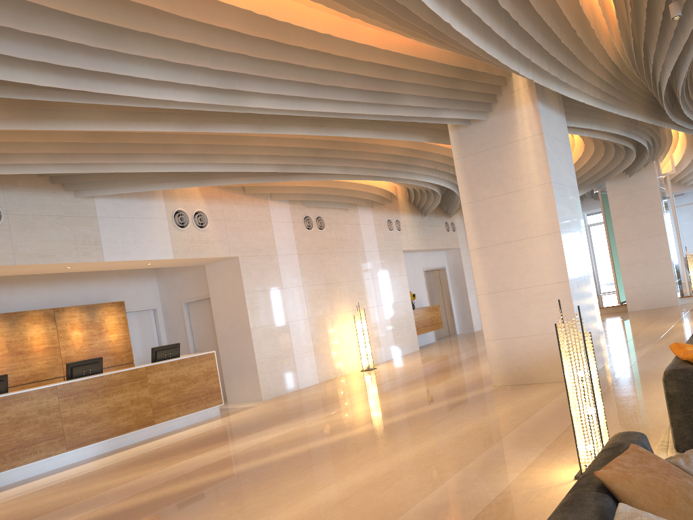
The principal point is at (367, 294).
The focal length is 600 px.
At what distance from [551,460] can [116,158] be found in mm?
5973

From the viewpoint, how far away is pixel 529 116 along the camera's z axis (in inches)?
298

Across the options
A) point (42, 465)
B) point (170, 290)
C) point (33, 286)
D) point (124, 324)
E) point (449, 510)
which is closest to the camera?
point (449, 510)

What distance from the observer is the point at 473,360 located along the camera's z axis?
11.3 metres

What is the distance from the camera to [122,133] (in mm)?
7093

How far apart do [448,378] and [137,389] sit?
4710 millimetres

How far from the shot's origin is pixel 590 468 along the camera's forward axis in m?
2.43

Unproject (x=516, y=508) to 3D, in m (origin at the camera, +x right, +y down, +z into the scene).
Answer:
(0.92, 1.31, 3.68)

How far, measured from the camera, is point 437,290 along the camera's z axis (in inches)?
719

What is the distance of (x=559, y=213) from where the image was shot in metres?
7.55

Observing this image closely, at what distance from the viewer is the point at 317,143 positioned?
8.75 meters

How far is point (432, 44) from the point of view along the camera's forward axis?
245 inches

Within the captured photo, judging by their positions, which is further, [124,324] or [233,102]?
[124,324]

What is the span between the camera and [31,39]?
4455mm

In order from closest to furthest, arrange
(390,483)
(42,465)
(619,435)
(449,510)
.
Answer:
(619,435)
(449,510)
(390,483)
(42,465)

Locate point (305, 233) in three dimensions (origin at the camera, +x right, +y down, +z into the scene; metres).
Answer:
(-1.26, -1.26, 12.28)

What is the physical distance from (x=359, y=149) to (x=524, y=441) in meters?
5.64

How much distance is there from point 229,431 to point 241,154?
378cm

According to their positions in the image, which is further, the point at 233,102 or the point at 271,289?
the point at 271,289

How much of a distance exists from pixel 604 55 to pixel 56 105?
6410 mm

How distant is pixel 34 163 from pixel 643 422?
683 centimetres

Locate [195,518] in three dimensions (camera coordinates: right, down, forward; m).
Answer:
(-1.31, 1.70, 4.57)

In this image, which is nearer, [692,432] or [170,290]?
[692,432]
